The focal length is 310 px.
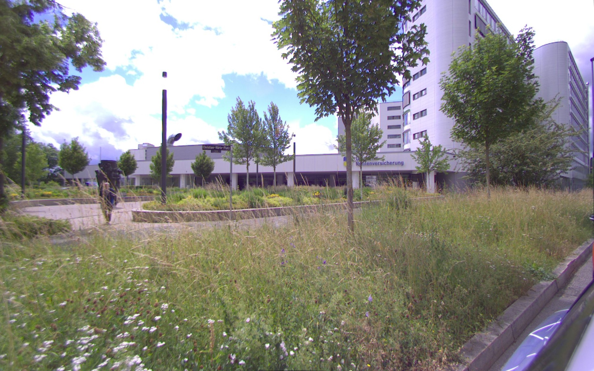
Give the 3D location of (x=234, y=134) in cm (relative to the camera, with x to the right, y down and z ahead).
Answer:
(-402, -309, 2089)

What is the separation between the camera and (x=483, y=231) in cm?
644

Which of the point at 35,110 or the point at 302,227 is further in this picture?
the point at 35,110

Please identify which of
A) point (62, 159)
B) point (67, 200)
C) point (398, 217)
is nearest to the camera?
point (398, 217)

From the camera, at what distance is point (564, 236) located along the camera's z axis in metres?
6.97

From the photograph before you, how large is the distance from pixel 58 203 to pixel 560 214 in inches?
1194

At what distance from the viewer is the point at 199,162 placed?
41.6 m

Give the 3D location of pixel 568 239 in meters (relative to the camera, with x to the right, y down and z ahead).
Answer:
(6.14, 1.23, 6.85)

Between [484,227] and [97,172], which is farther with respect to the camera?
[97,172]

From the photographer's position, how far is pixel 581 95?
76.9 m

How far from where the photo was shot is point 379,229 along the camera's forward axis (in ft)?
21.1

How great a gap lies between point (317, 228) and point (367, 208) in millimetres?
2943

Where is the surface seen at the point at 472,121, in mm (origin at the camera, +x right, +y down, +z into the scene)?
(6845, -2202, 11720)

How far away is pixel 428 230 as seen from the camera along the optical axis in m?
5.78

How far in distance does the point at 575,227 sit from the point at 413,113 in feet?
161

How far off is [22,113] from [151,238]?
18.5ft

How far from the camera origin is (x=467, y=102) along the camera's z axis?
11699 mm

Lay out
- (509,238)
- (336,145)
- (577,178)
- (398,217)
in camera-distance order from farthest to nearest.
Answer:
(577,178), (336,145), (398,217), (509,238)

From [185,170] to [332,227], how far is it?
48832 mm

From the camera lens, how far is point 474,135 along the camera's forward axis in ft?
39.0

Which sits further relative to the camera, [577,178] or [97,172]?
[577,178]

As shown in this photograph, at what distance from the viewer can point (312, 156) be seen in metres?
44.8

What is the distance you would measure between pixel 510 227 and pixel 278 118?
18.9m
